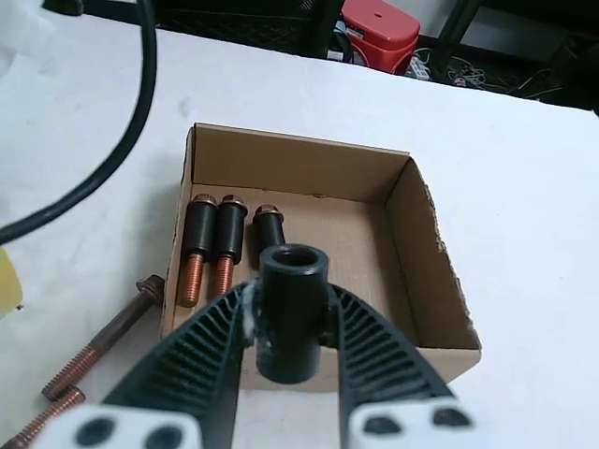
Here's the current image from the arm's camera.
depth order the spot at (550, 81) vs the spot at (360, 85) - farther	spot at (550, 81)
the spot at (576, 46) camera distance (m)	2.108
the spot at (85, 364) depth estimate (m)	0.204
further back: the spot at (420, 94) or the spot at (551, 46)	spot at (551, 46)
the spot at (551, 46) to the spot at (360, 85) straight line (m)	2.343
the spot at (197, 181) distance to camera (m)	0.304
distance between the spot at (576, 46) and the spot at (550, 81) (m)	0.193
